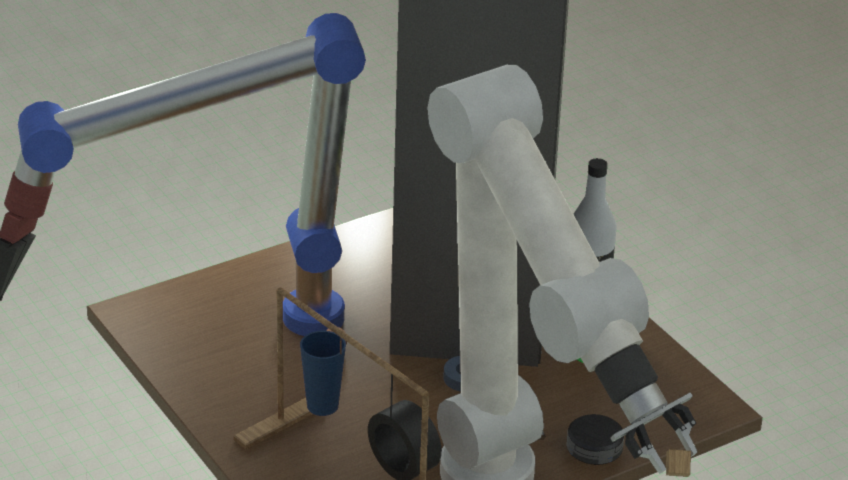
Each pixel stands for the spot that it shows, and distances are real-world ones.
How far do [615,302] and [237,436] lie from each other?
2.447ft

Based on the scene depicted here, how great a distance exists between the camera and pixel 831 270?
5.30 meters

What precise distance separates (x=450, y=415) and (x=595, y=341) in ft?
1.39

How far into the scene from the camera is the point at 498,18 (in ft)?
10.76

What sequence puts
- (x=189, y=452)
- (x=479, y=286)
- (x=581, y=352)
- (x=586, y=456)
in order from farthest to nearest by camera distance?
(x=189, y=452) > (x=586, y=456) > (x=479, y=286) > (x=581, y=352)

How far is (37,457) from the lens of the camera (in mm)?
4678

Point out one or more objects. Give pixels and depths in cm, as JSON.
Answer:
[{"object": "cup", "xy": [322, 371], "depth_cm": 329.6}]

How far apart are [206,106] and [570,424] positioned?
727mm

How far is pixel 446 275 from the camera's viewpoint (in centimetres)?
354.7

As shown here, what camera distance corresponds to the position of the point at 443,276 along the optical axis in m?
3.55

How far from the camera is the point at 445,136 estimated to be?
10.155ft

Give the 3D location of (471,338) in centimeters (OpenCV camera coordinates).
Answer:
(6.7, 13.9, 324.7)

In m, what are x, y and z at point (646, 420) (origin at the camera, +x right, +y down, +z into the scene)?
(0.288, 0.233, 2.967)

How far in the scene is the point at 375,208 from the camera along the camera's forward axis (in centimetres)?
545.3

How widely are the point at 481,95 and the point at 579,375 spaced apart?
0.72m

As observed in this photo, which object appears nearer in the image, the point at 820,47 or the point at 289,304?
the point at 289,304

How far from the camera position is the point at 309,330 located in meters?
3.67

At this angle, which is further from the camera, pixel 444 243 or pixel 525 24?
pixel 444 243
